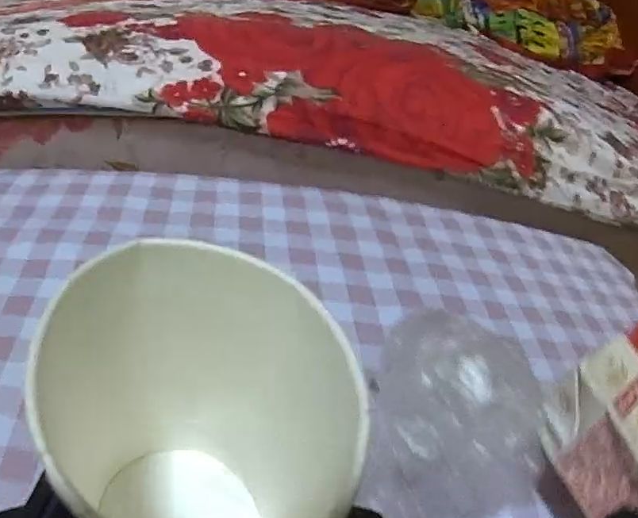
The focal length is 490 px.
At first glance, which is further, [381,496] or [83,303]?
[381,496]

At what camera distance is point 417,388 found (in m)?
0.153

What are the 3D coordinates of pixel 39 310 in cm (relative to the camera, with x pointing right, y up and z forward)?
(-13.2, -2.2, 20.3)

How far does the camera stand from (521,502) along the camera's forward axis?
176mm

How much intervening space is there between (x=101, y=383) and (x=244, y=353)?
36 mm

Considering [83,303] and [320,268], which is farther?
[320,268]

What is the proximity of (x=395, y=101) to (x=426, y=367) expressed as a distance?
0.271 m

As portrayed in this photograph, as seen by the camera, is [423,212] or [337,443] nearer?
[337,443]

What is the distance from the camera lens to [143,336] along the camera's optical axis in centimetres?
11.1

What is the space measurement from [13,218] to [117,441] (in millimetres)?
208

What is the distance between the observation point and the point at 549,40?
106.4cm

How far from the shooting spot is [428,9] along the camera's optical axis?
115.6cm

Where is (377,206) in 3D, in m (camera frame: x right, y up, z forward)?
(0.043, 0.038, 0.346)

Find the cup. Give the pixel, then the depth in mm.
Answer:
[195, 430], 131 mm

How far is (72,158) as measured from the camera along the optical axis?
33.6 cm

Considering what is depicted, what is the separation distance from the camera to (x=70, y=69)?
313mm

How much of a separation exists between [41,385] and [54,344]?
0.034 ft

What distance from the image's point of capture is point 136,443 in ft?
0.413
